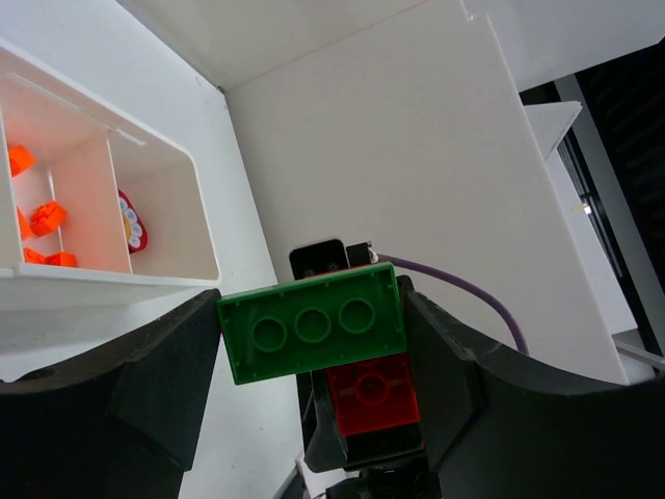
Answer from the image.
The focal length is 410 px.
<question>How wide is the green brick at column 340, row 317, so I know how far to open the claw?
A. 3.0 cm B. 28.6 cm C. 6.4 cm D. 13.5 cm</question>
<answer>A</answer>
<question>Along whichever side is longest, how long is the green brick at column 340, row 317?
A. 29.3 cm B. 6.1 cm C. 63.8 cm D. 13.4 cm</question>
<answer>B</answer>
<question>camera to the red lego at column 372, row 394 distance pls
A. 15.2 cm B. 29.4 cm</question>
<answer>A</answer>
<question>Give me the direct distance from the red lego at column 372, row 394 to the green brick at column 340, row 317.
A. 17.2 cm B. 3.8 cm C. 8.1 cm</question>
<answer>B</answer>
